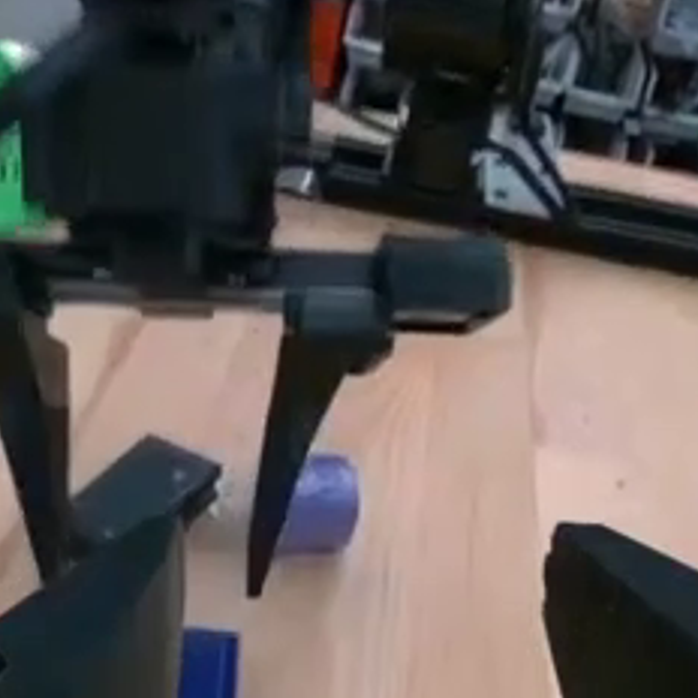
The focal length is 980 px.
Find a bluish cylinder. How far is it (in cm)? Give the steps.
Location: (323, 503)
Edge pixels: (311, 553), (341, 455)
Size in pixels = √((341 - 311)² + (553 - 455)²) = 102 px
Real size ≈ 3.7 cm
Depth = focal length · real size / size in pixels = 980 · 3.7 / 102 = 35.5 cm
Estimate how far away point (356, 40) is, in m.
2.335
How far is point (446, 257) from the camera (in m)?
0.239
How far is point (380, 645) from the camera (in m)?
0.327
